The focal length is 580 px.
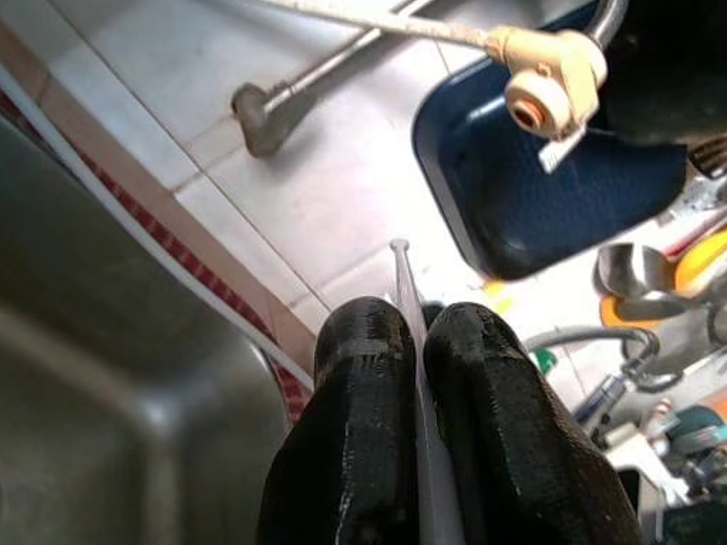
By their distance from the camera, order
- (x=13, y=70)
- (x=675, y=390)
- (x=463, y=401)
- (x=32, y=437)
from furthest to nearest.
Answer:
(x=675, y=390) > (x=32, y=437) > (x=13, y=70) > (x=463, y=401)

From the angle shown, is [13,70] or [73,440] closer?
[13,70]

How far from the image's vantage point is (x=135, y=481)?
1.646 ft

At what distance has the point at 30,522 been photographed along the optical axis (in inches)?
15.86

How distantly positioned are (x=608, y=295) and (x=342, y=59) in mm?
488

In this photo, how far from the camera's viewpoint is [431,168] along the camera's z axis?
571mm

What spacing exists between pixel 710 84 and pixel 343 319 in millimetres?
418

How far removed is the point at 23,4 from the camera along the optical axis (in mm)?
404

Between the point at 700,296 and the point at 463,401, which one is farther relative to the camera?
the point at 700,296

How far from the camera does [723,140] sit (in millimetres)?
563

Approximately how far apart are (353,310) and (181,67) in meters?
0.426

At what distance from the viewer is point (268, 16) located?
451 mm

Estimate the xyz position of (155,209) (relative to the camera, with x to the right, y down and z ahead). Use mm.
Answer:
(-172, -52, 477)

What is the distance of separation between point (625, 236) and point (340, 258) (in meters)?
0.339

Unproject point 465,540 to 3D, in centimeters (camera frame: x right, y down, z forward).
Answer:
(1.1, 2.9, 6.0)

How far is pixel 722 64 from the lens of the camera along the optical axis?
383mm

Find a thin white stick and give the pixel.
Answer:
[420, 419]

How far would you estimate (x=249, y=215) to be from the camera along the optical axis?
564 mm
